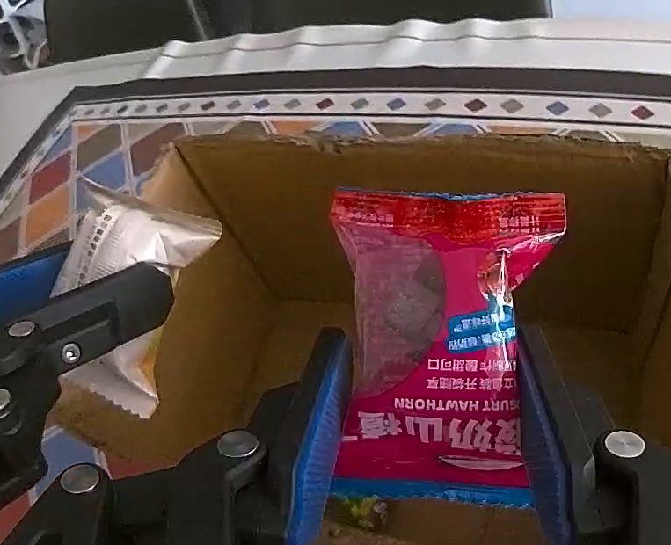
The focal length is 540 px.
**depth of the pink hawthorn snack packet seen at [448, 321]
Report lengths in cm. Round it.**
11

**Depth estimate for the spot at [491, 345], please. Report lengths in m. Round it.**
0.10

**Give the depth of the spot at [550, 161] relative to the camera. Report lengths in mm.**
189

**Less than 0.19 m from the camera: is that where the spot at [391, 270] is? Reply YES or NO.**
YES.

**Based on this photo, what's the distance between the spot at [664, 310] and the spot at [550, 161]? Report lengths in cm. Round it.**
8

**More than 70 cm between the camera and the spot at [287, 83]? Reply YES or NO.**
NO.

